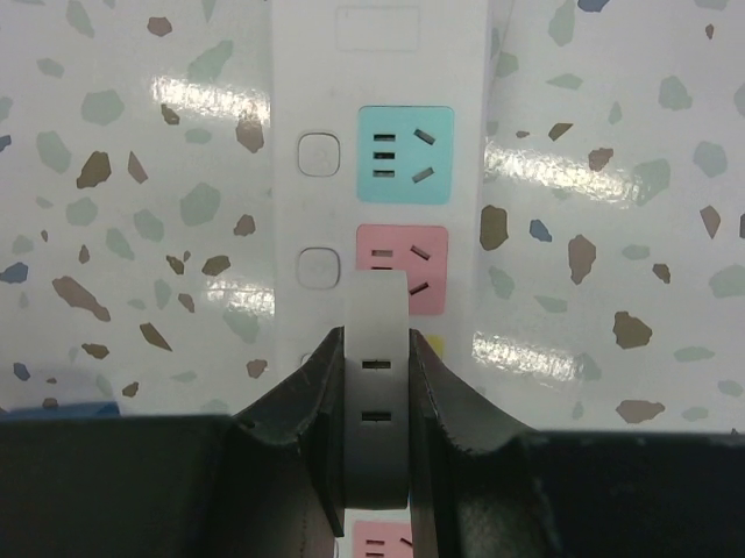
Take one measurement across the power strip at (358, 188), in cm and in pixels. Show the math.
True size ≈ 7.5 cm
Edge pixels: (274, 188), (480, 188)
Apparent size = 480 − 274 = 206 px
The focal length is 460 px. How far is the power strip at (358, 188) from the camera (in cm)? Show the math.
Depth = focal length × true size / apparent size = 460 × 7.5 / 206 = 16.7 cm
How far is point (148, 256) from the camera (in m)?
0.21
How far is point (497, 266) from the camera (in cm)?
20.0
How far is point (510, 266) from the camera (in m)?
0.20
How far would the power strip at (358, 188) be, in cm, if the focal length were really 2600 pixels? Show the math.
Depth = focal length × true size / apparent size = 2600 × 7.5 / 206 = 94.7 cm
